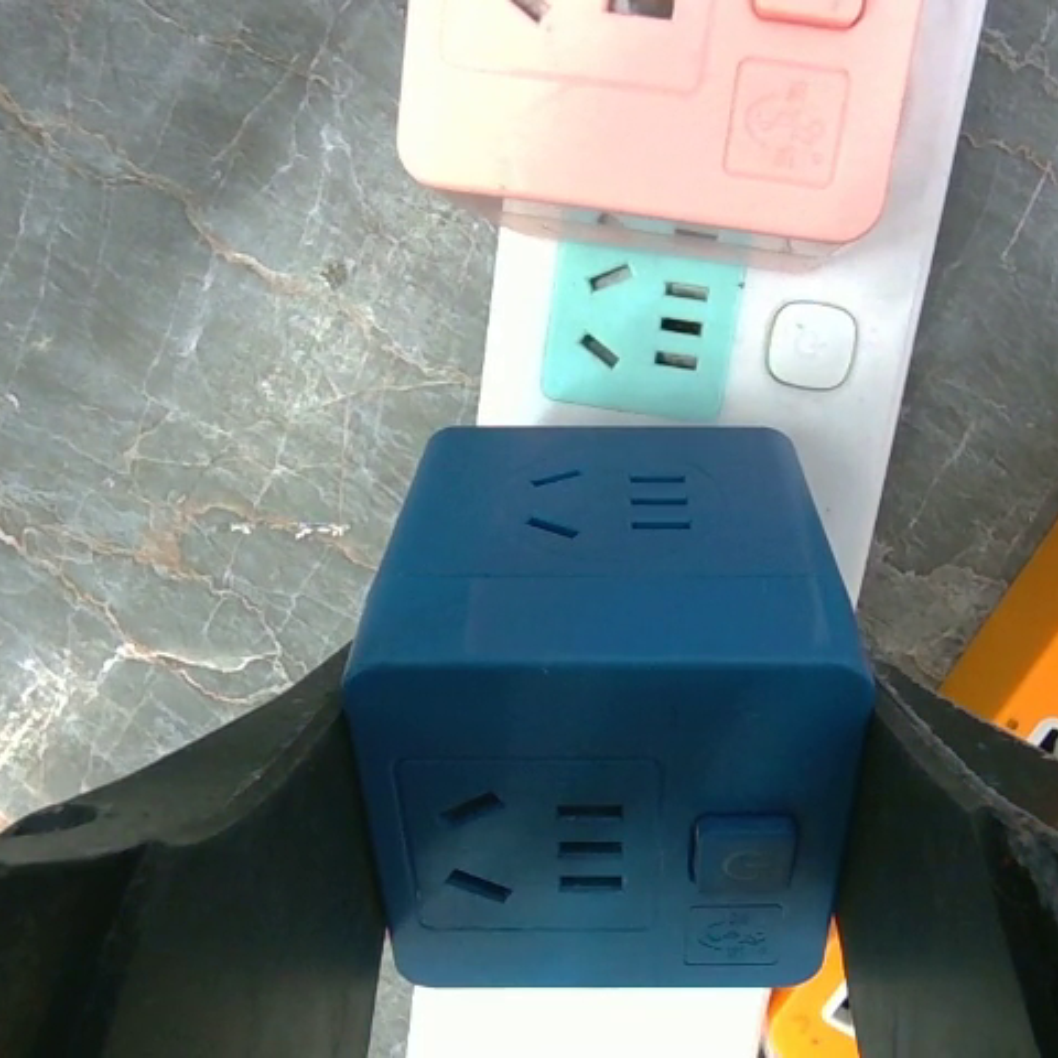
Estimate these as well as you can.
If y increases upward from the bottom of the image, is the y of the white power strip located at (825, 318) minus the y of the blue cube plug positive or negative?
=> positive
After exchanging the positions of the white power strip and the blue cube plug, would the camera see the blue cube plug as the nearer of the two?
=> no
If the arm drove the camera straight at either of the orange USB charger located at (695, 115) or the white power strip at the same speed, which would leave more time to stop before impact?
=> the white power strip
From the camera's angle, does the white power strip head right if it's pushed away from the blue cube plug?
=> yes
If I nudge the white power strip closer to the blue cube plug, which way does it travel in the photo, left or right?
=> left
